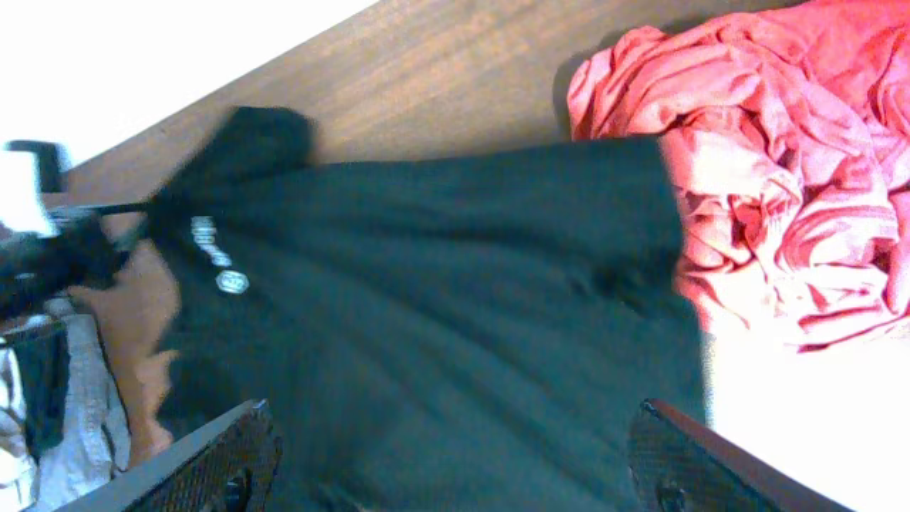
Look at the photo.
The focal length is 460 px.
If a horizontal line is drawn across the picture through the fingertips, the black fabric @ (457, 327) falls above it.
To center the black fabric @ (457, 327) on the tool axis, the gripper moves 4 mm to the right and 160 mm down.
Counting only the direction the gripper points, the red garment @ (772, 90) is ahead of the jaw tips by 337 mm.
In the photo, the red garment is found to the right of the gripper.
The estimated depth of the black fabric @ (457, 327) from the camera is 412 mm.
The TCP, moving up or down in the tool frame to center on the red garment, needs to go 37 mm up.
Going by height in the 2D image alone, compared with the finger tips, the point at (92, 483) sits lower.
